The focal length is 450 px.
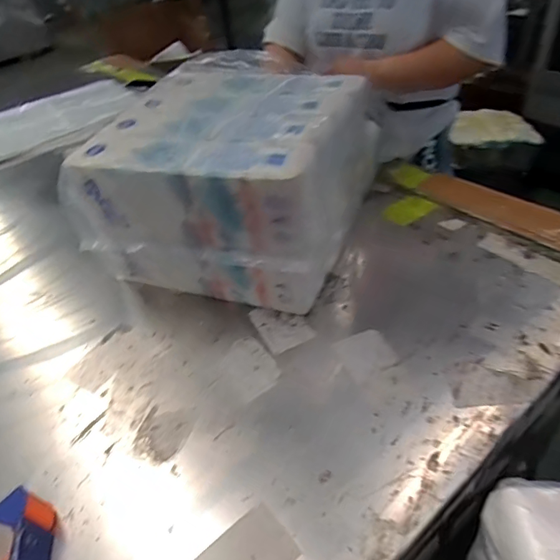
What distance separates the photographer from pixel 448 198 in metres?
0.888

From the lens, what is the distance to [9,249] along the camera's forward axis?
0.866m

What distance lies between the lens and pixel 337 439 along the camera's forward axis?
1.887 feet

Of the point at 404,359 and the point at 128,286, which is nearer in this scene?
the point at 404,359

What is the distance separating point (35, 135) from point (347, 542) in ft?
4.790

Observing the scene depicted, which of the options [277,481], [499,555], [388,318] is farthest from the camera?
[388,318]

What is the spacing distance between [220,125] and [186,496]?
1.706 ft

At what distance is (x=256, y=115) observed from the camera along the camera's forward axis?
2.342 feet

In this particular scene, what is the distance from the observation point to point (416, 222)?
875 millimetres

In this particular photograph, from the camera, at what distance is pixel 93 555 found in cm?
50.9

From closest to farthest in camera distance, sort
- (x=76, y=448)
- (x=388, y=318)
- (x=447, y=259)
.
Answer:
1. (x=76, y=448)
2. (x=388, y=318)
3. (x=447, y=259)

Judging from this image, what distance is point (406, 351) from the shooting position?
0.661 m

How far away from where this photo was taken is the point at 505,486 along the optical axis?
1.216 ft

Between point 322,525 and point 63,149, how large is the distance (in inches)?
47.16

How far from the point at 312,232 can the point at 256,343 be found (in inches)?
7.79

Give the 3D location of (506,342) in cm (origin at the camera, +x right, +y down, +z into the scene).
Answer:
(32.4, 8.9, 64.2)

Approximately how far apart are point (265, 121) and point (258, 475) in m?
0.504

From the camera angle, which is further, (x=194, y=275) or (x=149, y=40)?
(x=149, y=40)

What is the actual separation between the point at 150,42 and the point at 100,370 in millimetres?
1616

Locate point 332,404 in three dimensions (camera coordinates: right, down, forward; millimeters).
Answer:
(71, 169, 609)

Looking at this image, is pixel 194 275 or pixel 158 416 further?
pixel 194 275

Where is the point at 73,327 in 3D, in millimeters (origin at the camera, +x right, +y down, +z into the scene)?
(-360, 83, 783)

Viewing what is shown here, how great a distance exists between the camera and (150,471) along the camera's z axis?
576 millimetres
